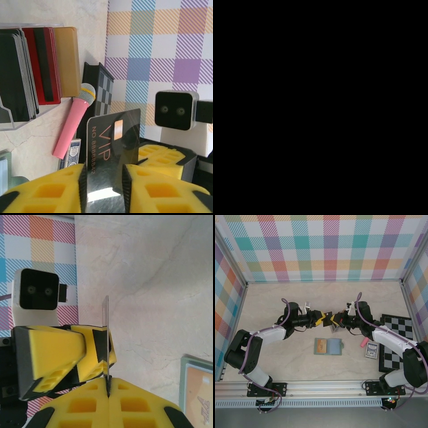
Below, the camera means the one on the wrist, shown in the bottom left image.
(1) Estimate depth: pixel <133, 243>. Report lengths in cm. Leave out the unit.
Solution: 34.7
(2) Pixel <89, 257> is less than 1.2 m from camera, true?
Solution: yep
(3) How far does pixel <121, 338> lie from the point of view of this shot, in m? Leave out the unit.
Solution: 0.409
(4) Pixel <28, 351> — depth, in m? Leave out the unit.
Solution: 0.121
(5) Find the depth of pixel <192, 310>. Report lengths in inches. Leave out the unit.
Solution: 9.4
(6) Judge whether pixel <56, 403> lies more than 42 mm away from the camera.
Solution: yep
